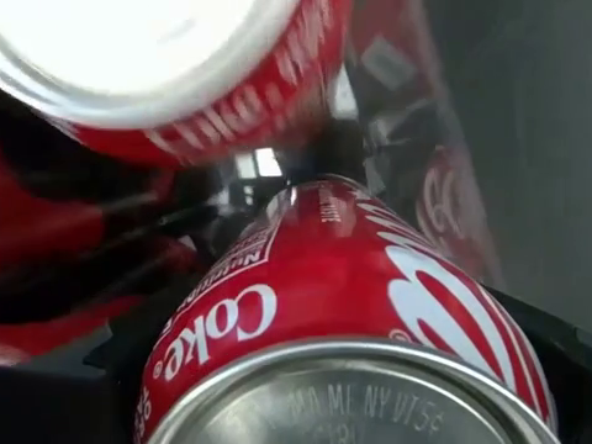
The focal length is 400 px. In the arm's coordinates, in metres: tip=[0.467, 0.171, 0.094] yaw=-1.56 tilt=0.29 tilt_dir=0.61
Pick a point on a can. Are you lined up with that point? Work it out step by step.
Can: pixel (338, 341)
Where the gripper would land: (328, 295)
Gap right in the picture ≈ 0.006 m
Gap up in the picture ≈ 0.011 m (as if seen from straight overhead; perspective puts the point's pixel below the landing spot)
Picture right, in the arm's axes = (cos(yaw), sin(yaw)) = (cos(-1.56), sin(-1.56)) = (0.011, -1.000)
Picture up, in the arm's axes = (-sin(yaw), cos(yaw)) = (1.000, 0.011)
Move = gap right × picture right + gap up × picture up = 0.006 × (0.011, -1.000) + 0.011 × (1.000, 0.011) = (0.011, -0.006) m
New position = tip + move = (0.467, 0.171) + (0.011, -0.006) = (0.478, 0.165) m
Distance to move = √(0.011² + (-0.006)²) = 0.013 m
Lined up (within 0.02 m)? 0.013 < 0.02, so yes
